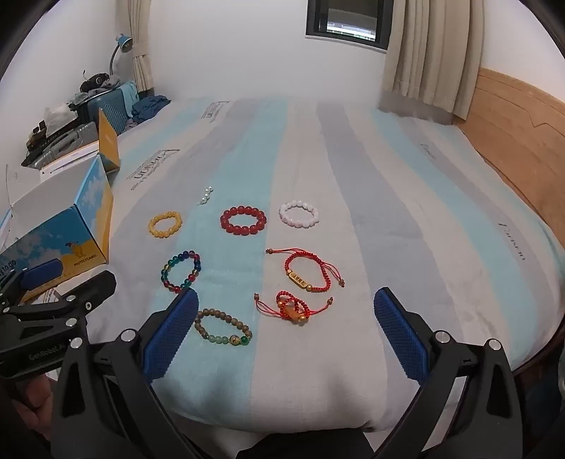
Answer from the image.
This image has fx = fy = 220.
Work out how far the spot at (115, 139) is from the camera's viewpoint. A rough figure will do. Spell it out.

forty-seven centimetres

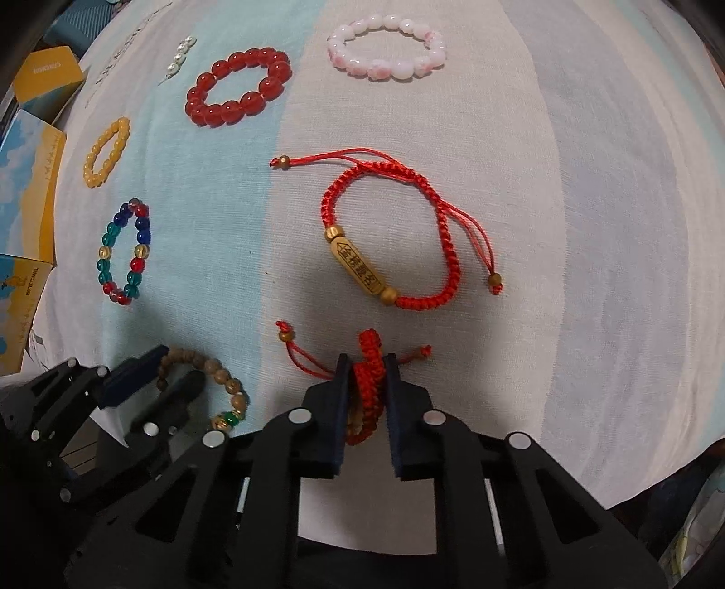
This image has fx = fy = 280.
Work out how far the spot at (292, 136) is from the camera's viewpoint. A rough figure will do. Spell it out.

twelve centimetres

